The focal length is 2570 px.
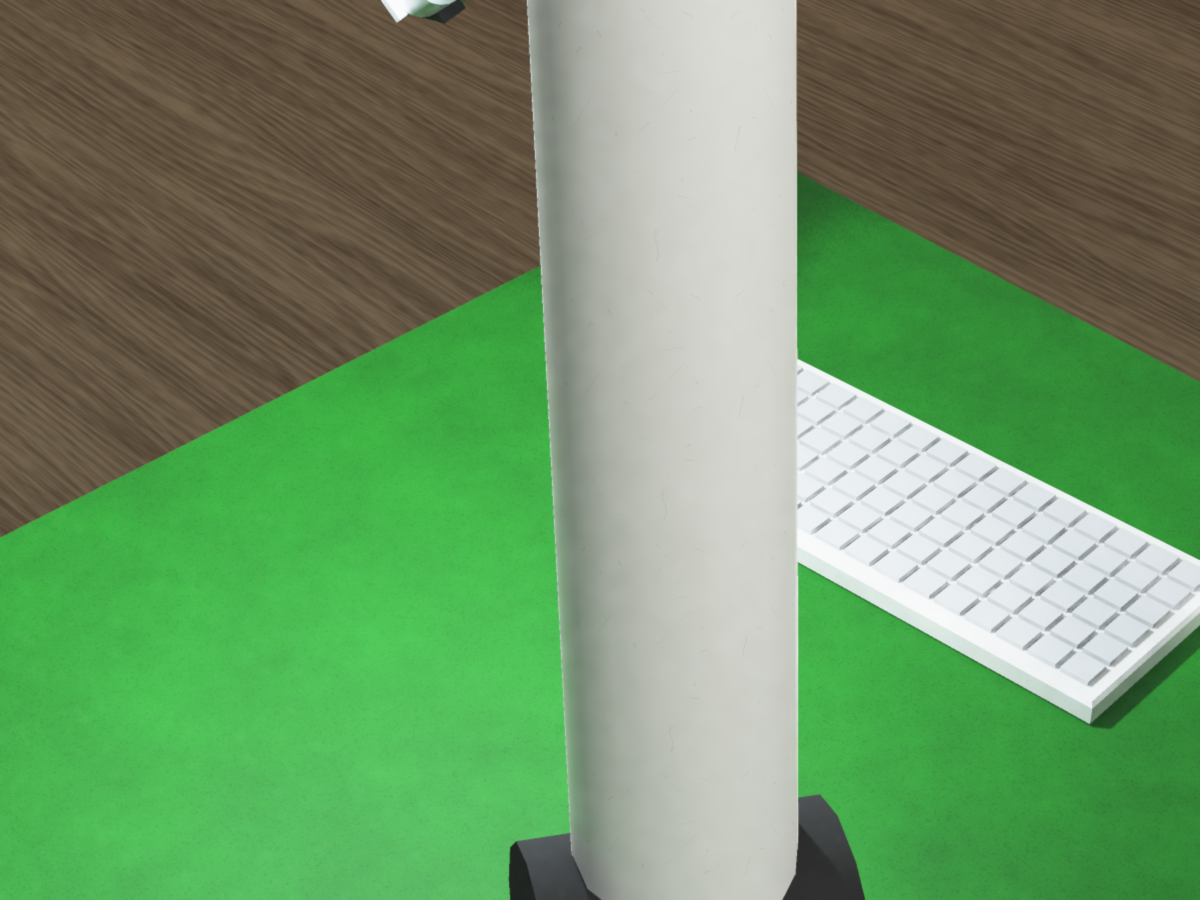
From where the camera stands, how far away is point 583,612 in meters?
0.800

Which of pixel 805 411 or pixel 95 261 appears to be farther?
pixel 95 261

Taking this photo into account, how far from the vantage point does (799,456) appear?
138.0 cm

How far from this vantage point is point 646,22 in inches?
27.44

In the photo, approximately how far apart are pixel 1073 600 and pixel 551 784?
0.283m

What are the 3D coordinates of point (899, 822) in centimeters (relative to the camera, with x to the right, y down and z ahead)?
(13.8, 17.2, 118.6)

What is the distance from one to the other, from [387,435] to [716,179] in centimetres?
72.2

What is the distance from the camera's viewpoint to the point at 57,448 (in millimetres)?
2976

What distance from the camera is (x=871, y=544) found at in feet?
4.332

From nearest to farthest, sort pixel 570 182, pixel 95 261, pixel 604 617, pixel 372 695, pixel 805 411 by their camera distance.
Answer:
pixel 570 182
pixel 604 617
pixel 372 695
pixel 805 411
pixel 95 261

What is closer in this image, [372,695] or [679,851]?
[679,851]

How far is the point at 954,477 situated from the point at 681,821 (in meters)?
0.579

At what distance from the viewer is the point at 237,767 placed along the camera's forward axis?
3.987 ft

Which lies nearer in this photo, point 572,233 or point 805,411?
point 572,233

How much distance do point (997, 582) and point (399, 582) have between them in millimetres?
305

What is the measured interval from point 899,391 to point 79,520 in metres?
0.461

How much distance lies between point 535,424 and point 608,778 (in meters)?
0.622

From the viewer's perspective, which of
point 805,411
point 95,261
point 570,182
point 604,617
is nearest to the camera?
point 570,182

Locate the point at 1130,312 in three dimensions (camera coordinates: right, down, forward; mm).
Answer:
(660, -171, 3197)

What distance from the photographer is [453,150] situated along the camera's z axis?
11.522 ft

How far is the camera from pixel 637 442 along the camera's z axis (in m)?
0.758

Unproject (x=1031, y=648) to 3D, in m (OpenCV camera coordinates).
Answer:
(0.211, 0.097, 1.257)

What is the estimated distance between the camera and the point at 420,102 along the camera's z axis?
361.7 cm
